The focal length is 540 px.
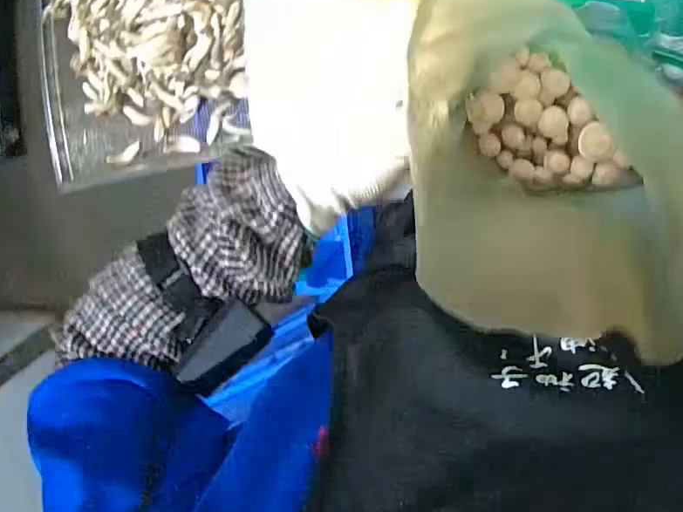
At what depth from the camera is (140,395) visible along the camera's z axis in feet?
0.959

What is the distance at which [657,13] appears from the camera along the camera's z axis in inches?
18.40

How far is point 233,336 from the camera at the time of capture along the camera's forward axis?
1.100 ft

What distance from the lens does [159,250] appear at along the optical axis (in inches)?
13.79
